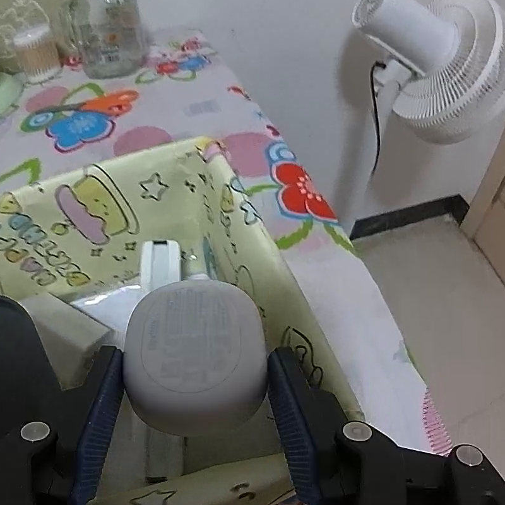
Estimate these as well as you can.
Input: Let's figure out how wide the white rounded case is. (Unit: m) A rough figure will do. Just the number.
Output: 0.04
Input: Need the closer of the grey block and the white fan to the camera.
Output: grey block
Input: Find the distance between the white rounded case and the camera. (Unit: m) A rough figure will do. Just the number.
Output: 0.11
